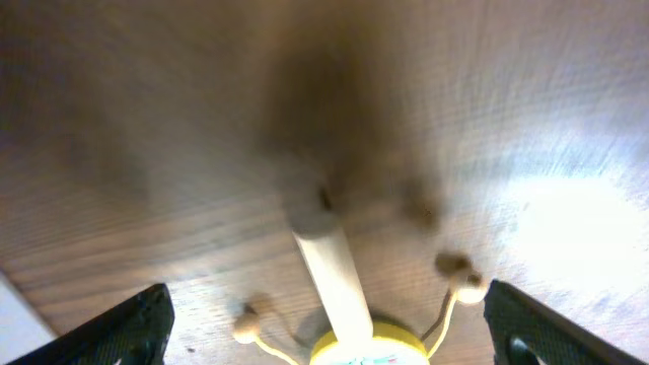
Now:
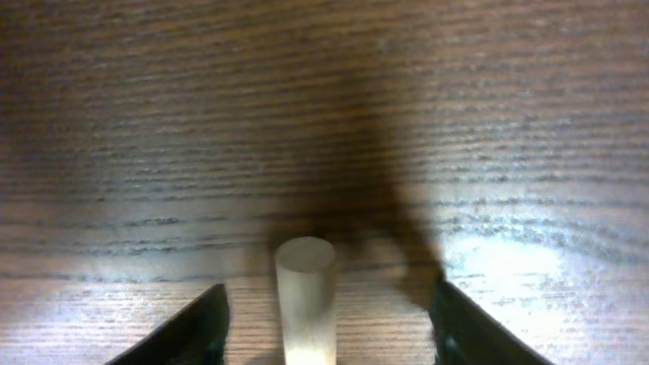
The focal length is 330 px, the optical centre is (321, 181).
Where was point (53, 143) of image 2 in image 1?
[121, 186]
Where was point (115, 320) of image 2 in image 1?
[197, 308]
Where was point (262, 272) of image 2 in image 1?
[294, 248]
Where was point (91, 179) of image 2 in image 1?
[153, 206]
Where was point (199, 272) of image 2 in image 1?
[247, 258]
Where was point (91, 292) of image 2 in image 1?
[176, 290]
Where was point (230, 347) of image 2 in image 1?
[285, 312]
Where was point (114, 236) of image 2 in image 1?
[179, 245]
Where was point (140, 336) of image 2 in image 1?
[218, 316]
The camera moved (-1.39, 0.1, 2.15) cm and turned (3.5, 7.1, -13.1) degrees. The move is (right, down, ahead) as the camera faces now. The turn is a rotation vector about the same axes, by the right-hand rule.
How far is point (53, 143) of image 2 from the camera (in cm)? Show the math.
In image 1: (121, 186)
Lens distortion: small
Corrected for the turn = (121, 186) rotated by (-3.5, -7.1, 13.1) degrees = (63, 153)
Shift in x = 63 - 53 = 10 px
Pixels from centre = 63 - 321 = -258 px
Depth = (focal length · move right - pixels from centre · move ahead) / shift = (330 · (-1.39) - (-258) · 2.15) / 10 = (-458.7 - (-554.7)) / 10 = 96 / 10 = 9.6 cm
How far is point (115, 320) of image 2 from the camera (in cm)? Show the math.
In image 1: (197, 308)
Lens distortion: small
Corrected for the turn = (197, 308) rotated by (-3.5, -7.1, 13.1) degrees = (113, 301)
Shift in y = 301 - 320 = -19 px
Pixels from centre = 301 - 181 = 120 px
Depth = (focal length · move down - pixels from centre · move ahead) / shift = (330 · 0.1 - 120 · 2.15) / (-19) = (33 - 258) / (-19) = -225 / (-19) = 11.8 cm
